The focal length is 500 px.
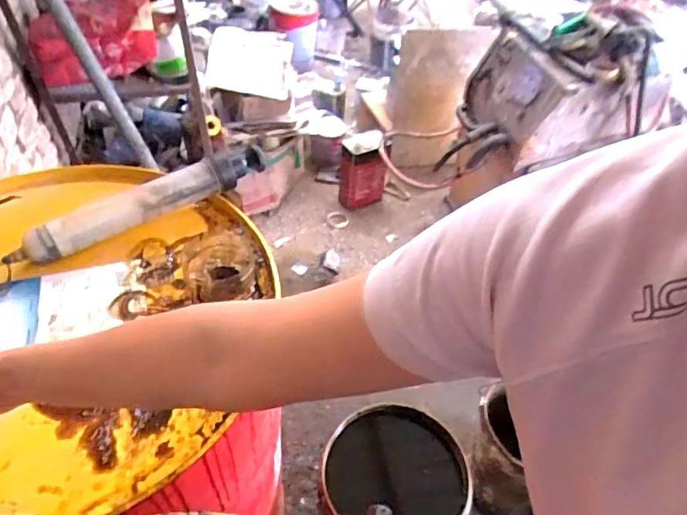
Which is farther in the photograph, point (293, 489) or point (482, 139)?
point (482, 139)

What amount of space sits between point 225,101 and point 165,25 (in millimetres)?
363

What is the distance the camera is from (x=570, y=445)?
254 mm

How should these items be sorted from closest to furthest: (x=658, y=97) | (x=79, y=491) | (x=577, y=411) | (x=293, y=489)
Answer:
1. (x=577, y=411)
2. (x=79, y=491)
3. (x=293, y=489)
4. (x=658, y=97)

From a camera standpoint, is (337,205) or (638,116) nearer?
(638,116)

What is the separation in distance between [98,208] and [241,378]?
0.479 m

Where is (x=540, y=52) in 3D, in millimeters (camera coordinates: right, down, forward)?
(612, -637, 1559)

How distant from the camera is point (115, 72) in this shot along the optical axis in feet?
4.956

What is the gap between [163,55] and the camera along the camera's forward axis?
1561 mm

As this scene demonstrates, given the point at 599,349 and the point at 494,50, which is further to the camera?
the point at 494,50

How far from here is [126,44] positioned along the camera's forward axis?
1495mm

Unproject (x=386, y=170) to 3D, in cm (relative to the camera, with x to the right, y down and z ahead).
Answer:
(17.9, -36.0, 209.0)

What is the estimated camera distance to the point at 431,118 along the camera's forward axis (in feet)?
7.411

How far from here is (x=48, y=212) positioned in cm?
78.9

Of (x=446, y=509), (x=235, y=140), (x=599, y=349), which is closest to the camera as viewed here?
(x=599, y=349)

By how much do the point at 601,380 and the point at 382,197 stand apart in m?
1.957

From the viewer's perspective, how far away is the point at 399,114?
223.1cm

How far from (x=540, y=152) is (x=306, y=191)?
3.080ft

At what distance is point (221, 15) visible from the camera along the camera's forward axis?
8.601 feet

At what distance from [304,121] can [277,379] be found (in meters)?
1.862

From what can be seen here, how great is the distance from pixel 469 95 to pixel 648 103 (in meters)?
0.566

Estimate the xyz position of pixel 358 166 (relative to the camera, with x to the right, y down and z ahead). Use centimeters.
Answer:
(5.9, -36.4, 202.1)

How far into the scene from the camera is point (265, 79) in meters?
1.932
